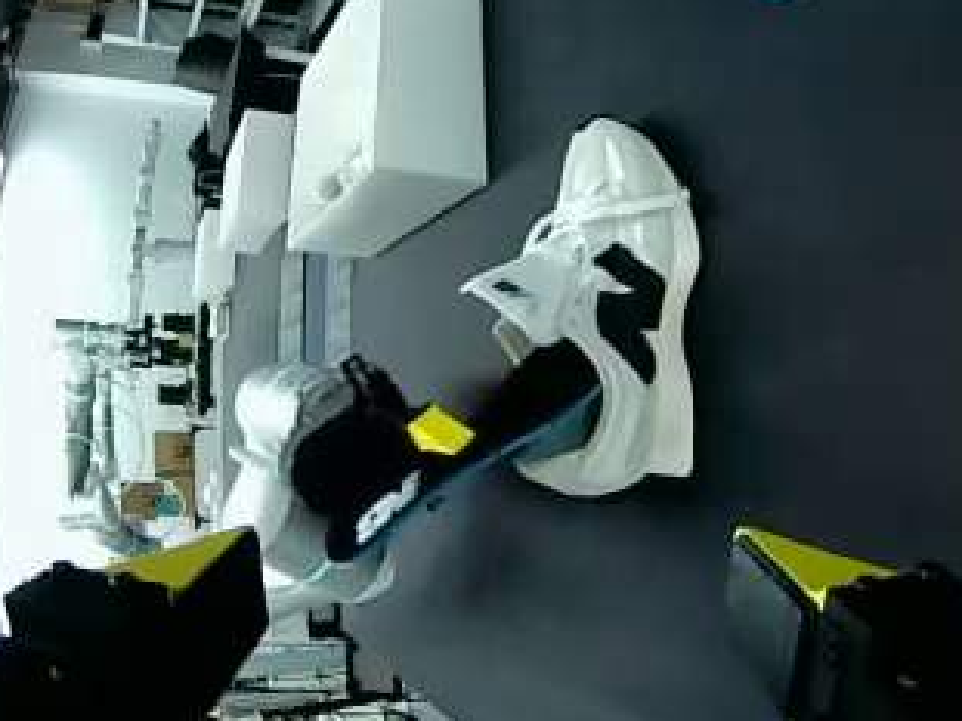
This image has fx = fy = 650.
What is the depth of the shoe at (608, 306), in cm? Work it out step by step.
Real span ≈ 14.6 cm
Endpoints: (497, 336), (691, 284)
Span in the image = √((691 − 497)² + (336 − 284)²) = 201 px
Distance = focal length × real span / span in the image = 650 × 14.6 / 201 = 47.2 cm
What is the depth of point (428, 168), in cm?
69.3
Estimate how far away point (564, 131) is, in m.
0.614
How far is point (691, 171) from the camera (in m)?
0.470
